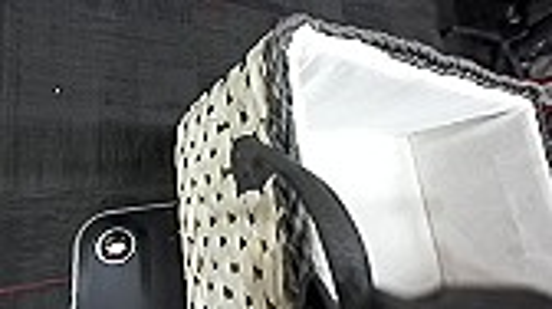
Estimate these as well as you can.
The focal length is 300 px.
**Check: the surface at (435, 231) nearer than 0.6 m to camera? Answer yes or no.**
Yes.

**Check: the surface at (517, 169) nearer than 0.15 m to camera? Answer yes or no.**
No.

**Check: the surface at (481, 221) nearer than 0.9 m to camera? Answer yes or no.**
Yes.

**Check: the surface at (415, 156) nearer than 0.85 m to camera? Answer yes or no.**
Yes.

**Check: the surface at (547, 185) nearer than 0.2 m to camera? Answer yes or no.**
No.

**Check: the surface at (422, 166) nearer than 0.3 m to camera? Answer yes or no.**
No.

